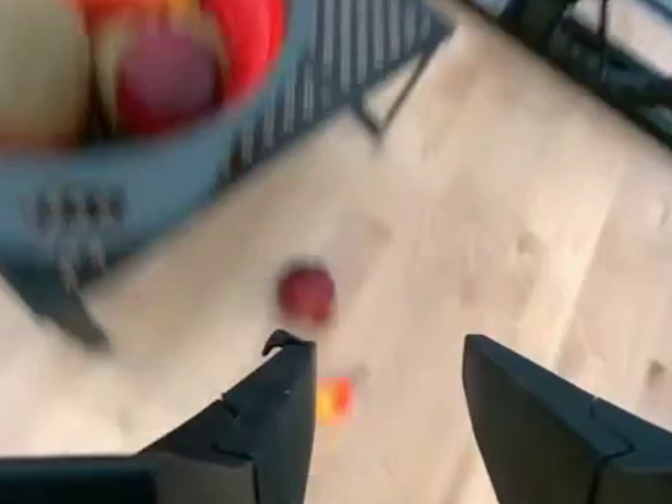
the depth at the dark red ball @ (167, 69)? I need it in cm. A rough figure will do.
19 centimetres.
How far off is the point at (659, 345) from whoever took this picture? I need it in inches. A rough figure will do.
19 inches.
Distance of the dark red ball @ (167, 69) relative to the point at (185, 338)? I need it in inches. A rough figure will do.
9 inches.
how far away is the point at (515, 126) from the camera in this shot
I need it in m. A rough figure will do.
0.52 metres.
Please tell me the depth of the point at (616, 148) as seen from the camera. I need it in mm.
542 millimetres.
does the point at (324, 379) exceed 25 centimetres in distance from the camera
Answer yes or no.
Yes.
